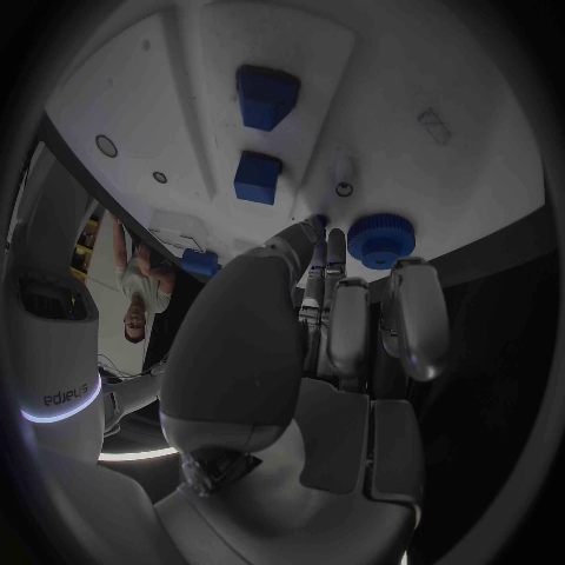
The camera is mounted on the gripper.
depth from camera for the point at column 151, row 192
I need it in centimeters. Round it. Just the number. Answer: 12
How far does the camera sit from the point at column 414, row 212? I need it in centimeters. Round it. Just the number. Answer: 9
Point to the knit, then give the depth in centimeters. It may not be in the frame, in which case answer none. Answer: none
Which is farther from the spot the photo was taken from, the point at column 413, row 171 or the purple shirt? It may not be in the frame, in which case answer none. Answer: none
